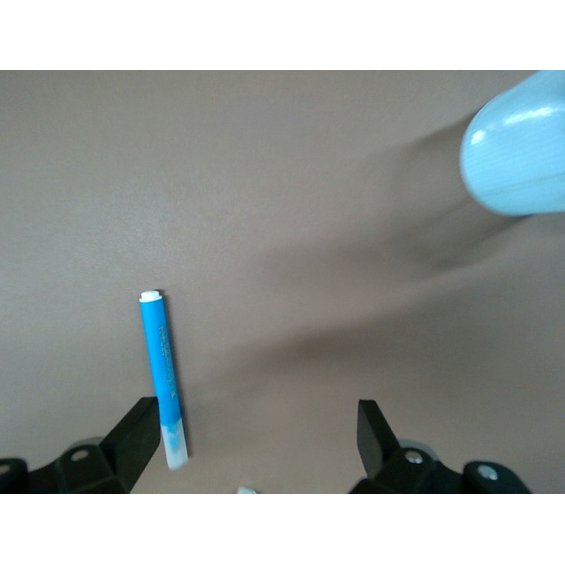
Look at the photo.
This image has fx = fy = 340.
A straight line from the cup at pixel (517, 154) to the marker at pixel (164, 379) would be 0.257 m long.
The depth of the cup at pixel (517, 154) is 0.172 m.
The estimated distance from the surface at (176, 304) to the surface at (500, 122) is 0.230 m.
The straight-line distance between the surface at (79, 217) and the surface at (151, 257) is 0.058 m.
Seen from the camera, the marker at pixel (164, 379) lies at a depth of 0.246 m.
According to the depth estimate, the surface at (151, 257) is 0.243 m from the camera.
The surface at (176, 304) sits 0.247 m from the camera.
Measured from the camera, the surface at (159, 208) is 0.238 m away.
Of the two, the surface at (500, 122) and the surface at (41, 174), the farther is the surface at (41, 174).
